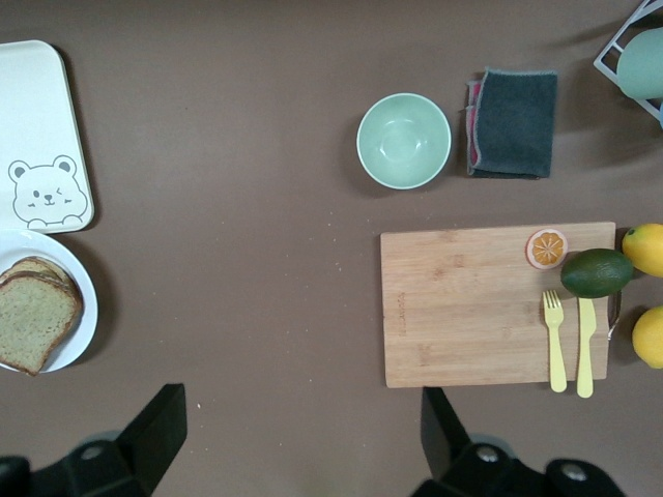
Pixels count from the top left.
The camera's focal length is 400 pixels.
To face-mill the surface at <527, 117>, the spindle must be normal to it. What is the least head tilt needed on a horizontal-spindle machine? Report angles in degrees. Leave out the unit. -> 83
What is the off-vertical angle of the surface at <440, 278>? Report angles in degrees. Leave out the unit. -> 90
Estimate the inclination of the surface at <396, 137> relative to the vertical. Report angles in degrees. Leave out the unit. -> 81
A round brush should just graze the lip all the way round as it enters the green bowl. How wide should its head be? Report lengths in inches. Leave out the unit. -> 4.3
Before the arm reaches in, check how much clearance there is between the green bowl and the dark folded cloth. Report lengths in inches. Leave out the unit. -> 1.1
